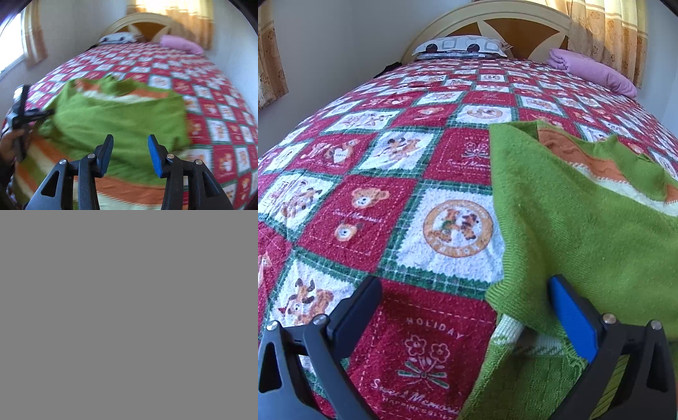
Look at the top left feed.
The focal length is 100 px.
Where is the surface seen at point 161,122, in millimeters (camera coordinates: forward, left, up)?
(203, -68, -25)

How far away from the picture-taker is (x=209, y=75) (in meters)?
0.448

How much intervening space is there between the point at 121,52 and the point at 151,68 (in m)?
0.420

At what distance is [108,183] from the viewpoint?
0.123 metres

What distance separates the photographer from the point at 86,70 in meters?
0.459

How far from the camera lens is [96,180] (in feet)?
0.415

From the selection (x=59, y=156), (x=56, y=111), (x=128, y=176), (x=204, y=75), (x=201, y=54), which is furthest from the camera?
(x=201, y=54)

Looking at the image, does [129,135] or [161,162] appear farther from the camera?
[129,135]

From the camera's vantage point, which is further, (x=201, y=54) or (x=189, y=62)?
(x=201, y=54)

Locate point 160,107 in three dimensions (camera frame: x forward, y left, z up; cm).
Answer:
(23.2, -7.5, 0.9)

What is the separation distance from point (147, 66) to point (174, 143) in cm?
40.9

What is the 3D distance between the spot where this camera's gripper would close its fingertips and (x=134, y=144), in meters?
0.039

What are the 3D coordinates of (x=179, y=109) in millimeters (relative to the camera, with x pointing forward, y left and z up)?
(224, -124, 5)

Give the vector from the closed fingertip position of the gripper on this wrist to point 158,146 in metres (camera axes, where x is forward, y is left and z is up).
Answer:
(-0.043, -0.026, 0.004)

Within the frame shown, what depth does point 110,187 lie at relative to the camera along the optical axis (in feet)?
0.387

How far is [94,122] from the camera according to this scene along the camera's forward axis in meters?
0.200

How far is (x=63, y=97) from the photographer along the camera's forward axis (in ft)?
0.924

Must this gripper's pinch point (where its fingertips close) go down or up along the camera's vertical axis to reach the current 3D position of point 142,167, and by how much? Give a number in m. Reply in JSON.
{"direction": "down", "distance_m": 0.052}

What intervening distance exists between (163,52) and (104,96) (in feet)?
2.408

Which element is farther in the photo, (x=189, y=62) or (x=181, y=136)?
(x=189, y=62)

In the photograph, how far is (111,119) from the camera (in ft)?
0.663

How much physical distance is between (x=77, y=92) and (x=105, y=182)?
293 millimetres

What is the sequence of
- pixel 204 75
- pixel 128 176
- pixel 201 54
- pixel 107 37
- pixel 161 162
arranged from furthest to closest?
pixel 107 37 → pixel 201 54 → pixel 204 75 → pixel 128 176 → pixel 161 162

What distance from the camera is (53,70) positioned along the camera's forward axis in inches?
24.51

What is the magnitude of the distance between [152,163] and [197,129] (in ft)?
0.478

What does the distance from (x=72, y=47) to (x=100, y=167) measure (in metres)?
2.213

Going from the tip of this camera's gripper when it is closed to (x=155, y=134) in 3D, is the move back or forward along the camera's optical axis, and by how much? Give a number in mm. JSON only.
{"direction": "forward", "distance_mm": 49}
